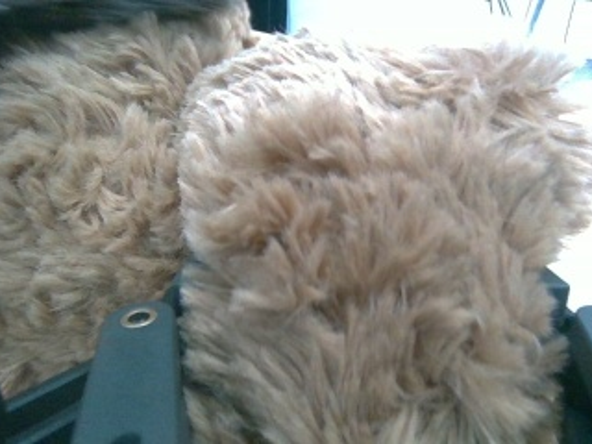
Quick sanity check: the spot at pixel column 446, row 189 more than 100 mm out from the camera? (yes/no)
no
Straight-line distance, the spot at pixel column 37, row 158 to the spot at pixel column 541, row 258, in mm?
Somewhere around 123 mm.
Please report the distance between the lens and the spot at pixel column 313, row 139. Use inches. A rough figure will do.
Estimated at 3 in.
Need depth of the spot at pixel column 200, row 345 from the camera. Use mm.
Looks like 79 mm.
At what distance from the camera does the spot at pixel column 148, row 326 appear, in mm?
The depth is 77 mm.
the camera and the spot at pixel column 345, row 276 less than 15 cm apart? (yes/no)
yes
